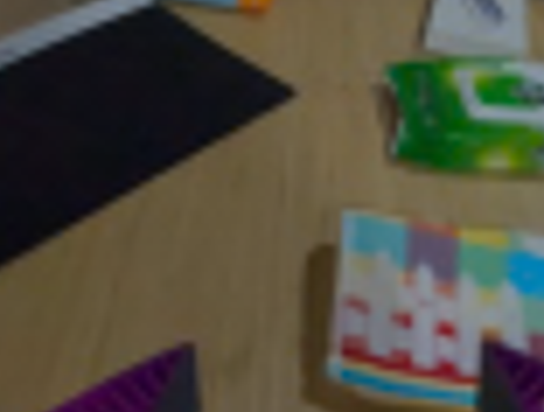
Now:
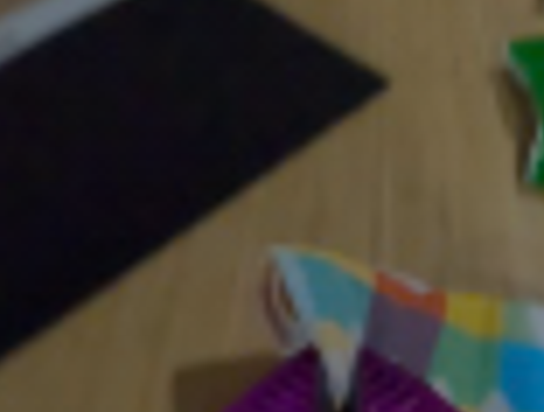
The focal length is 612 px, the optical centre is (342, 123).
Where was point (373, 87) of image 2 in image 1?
[284, 95]
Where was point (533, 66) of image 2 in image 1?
[402, 80]
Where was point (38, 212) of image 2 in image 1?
[38, 167]
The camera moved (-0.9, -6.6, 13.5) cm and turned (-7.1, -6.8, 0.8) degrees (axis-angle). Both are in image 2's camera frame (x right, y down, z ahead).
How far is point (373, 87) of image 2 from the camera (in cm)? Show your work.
Match in image 1: (284, 95)
Lens distortion: small
With the camera's turn undone = (284, 95) rotated by (7.1, 6.8, -0.8) degrees = (356, 19)
Parallax in y = 19 - 87 = -68 px
Pixels from centre = 19 - 123 = -104 px
Depth = (focal length × move down - pixels from centre × move ahead) / parallax = (612 × (-6.6) - (-104) × 13.5) / (-68) = (-4039.2 - (-1404)) / (-68) = -2635.2 / (-68) = 38.8 cm
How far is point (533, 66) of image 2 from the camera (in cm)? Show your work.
Match in image 1: (402, 80)
Lens distortion: too large to triangulate
Estimated depth ≈ 37.7 cm
